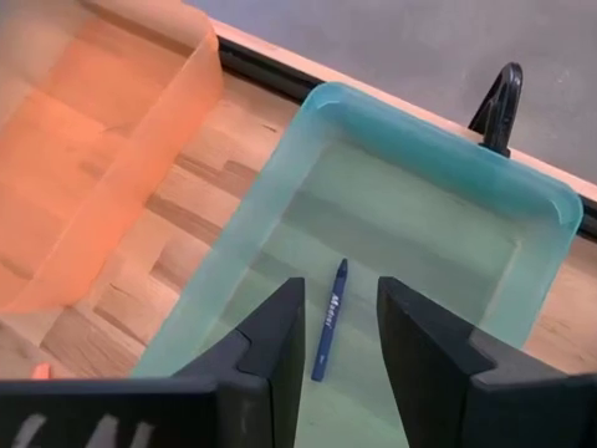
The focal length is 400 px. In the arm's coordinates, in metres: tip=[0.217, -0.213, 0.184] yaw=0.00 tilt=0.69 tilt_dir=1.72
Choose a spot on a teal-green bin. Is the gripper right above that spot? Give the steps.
Teal-green bin: at (524, 266)
Where the gripper would land: (353, 333)
Error right in the picture ≈ 0.126 m
Error up in the picture ≈ 0.046 m
Picture right, in the arm's axes = (cos(yaw), sin(yaw)) = (cos(0.00), sin(0.00)) = (1.000, 0.000)
Picture up, in the arm's axes = (-sin(yaw), cos(yaw)) = (0.000, 1.000)
Move = error right × picture right + error up × picture up = 0.126 × (1.000, 0.000) + 0.046 × (0.000, 1.000) = (0.126, 0.046) m
Target = tip + move = (0.217, -0.213) + (0.126, 0.046) = (0.343, -0.167) m
Length of the move = √(0.126² + 0.046²) = 0.134 m
Lined up (within 0.02 m)? 0.134 ≥ 0.02, so no
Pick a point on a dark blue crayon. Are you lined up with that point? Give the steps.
Dark blue crayon: at (327, 319)
Where the gripper would land: (353, 333)
Error right in the picture ≈ -0.018 m
Error up in the picture ≈ 0.010 m
Picture right, in the arm's axes = (cos(yaw), sin(yaw)) = (cos(0.00), sin(0.00)) = (1.000, 0.000)
Picture up, in the arm's axes = (-sin(yaw), cos(yaw)) = (0.000, 1.000)
Move = error right × picture right + error up × picture up = -0.018 × (1.000, 0.000) + 0.010 × (0.000, 1.000) = (-0.018, 0.010) m
Target = tip + move = (0.217, -0.213) + (-0.018, 0.010) = (0.199, -0.203) m
Length of the move = √((-0.018)² + 0.010²) = 0.021 m
Lined up (within 0.02 m)? 0.021 ≥ 0.02, so no
